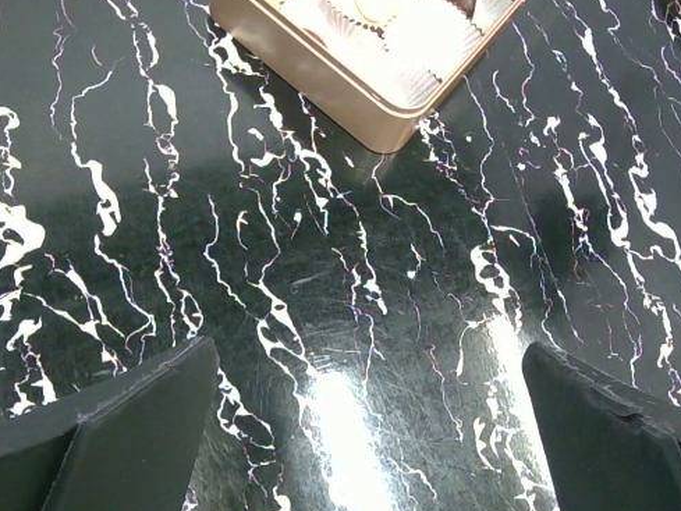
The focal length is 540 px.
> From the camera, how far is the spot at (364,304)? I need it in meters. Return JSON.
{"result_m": 0.38}
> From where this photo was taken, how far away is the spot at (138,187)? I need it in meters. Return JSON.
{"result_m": 0.37}
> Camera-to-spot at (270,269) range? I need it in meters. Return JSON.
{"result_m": 0.37}
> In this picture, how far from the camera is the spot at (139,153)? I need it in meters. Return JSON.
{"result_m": 0.38}
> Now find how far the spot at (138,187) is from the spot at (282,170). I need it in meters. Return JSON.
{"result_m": 0.10}
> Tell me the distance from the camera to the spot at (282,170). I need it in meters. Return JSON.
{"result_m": 0.39}
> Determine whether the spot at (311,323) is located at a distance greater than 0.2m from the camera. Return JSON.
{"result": true}
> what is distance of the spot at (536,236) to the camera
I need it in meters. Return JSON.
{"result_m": 0.42}
